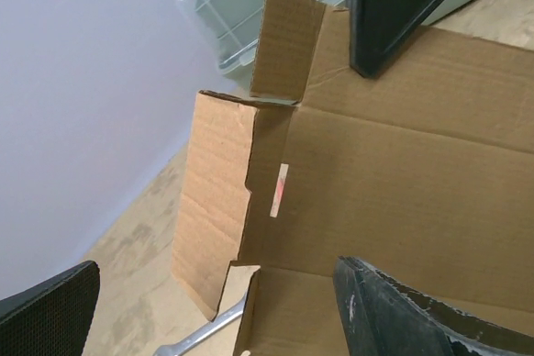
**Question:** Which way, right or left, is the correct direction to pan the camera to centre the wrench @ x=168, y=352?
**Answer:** left

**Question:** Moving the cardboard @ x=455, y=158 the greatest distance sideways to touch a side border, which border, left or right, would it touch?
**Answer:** left

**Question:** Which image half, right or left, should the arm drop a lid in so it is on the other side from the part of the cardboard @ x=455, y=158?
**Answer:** left

